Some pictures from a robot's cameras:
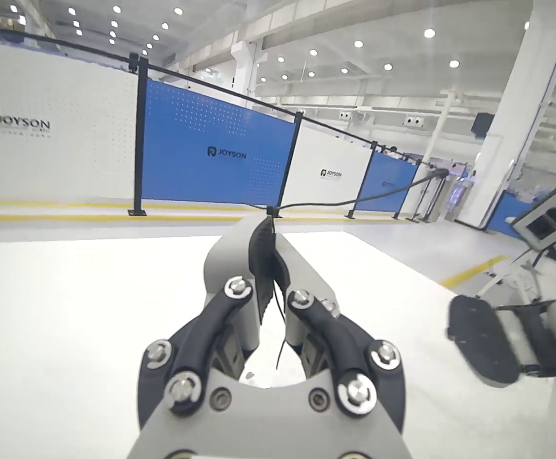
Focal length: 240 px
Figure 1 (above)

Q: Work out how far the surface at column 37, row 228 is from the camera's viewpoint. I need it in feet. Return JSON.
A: {"value_ft": 4.7}
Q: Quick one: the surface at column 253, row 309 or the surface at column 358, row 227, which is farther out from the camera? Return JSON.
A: {"value": "surface at column 358, row 227"}
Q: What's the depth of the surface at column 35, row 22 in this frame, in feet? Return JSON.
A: {"value_ft": 12.6}
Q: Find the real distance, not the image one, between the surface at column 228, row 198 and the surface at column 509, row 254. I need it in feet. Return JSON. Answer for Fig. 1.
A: {"value_ft": 13.5}
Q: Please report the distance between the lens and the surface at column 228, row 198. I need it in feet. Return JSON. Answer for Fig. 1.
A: {"value_ft": 7.9}
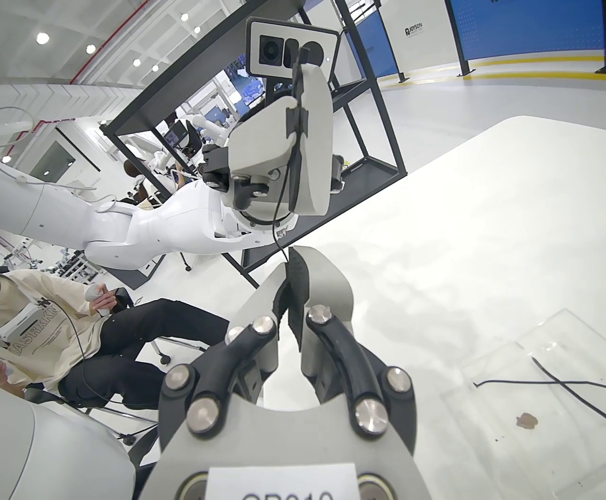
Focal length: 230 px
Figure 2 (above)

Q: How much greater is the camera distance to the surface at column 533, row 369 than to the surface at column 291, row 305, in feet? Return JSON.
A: {"value_ft": 0.2}
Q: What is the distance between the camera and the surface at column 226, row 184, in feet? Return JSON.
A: {"value_ft": 0.4}
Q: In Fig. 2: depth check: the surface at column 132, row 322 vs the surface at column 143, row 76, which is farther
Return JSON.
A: {"value": "surface at column 143, row 76"}
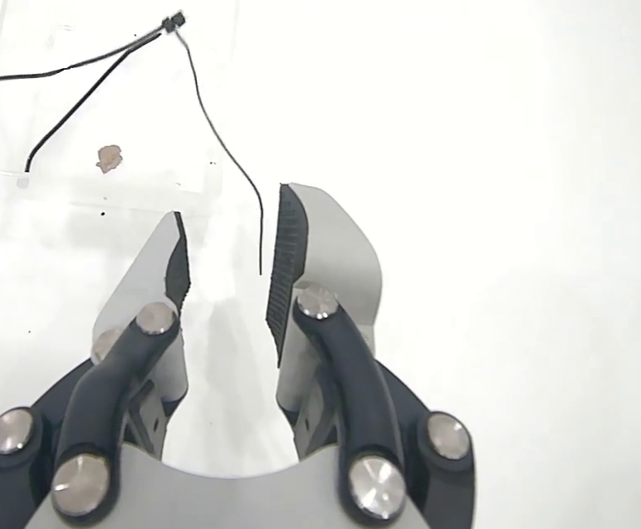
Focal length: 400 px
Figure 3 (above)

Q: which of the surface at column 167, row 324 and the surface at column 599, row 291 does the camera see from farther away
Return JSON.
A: {"value": "surface at column 599, row 291"}
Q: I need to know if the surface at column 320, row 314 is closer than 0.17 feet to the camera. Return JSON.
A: {"value": false}
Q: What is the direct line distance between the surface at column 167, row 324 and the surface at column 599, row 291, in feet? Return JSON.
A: {"value_ft": 0.9}
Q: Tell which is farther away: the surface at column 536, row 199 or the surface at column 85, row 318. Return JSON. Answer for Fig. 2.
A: {"value": "surface at column 85, row 318"}
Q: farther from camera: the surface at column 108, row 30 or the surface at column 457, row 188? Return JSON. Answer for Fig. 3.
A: {"value": "surface at column 457, row 188"}
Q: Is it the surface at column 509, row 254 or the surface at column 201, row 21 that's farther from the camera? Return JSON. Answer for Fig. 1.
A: {"value": "surface at column 201, row 21"}
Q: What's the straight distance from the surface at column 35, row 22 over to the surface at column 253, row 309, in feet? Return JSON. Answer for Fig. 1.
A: {"value_ft": 23.4}
